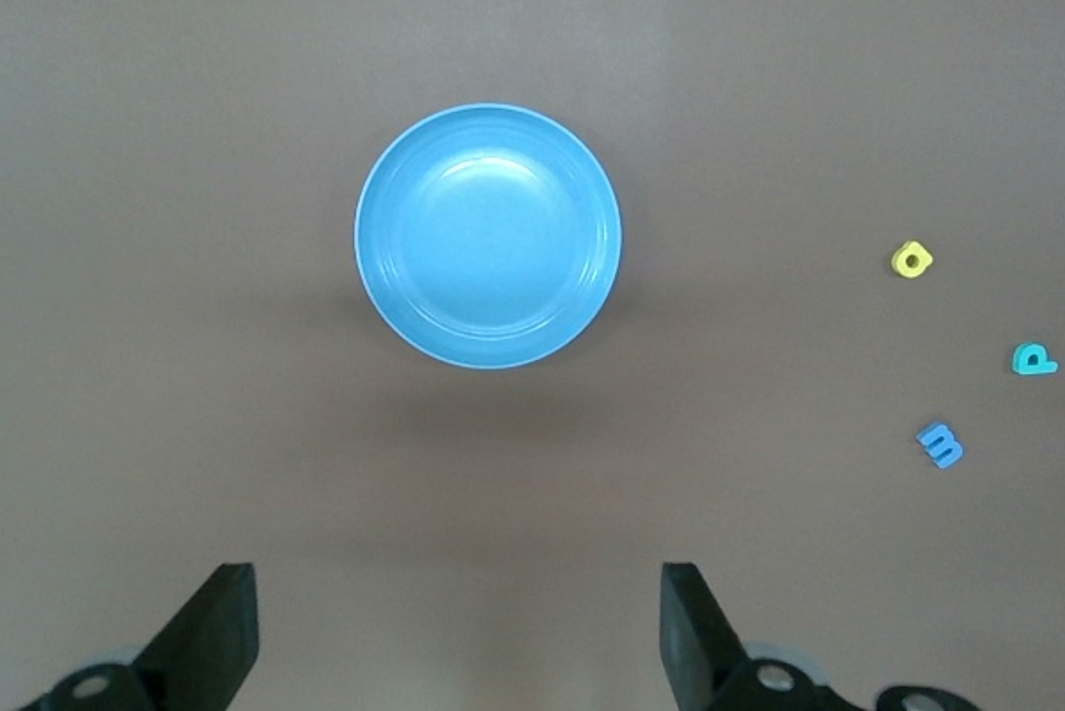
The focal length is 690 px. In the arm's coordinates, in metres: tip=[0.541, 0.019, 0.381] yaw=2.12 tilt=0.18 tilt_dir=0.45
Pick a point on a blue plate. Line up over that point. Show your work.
Blue plate: at (488, 234)
Spot straight below the gripper: (497, 269)
Offset right in the picture ≈ -0.006 m
Offset up in the picture ≈ 0.027 m
Picture right, in the arm's axes = (cos(yaw), sin(yaw)) = (cos(2.12), sin(2.12)) = (-0.522, 0.853)
Picture up, in the arm's axes = (-sin(yaw), cos(yaw)) = (-0.853, -0.522)
Move = offset right · picture right + offset up · picture up = -0.006 · (-0.522, 0.853) + 0.027 · (-0.853, -0.522) = (-0.020, -0.019) m
Goal = tip + move = (0.541, 0.019) + (-0.020, -0.019) = (0.521, 0.000) m
Length of the move = √((-0.020)² + (-0.019)²) = 0.028 m
Lined up already (within 0.02 m)? 0.028 ≥ 0.02, so no
